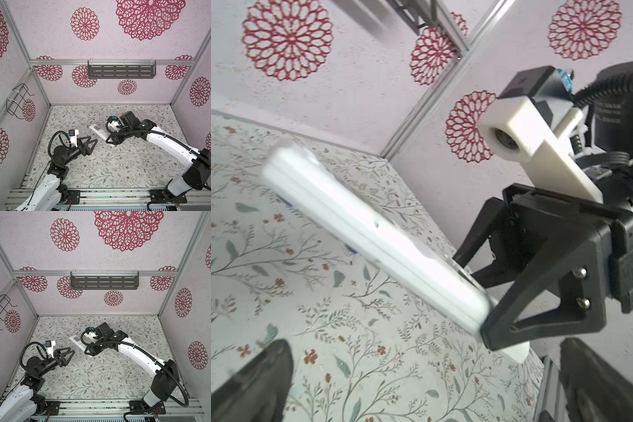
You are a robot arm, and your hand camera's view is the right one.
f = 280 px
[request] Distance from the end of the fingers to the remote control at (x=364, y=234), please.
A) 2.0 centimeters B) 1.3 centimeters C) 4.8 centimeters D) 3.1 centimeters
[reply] C) 4.8 centimeters
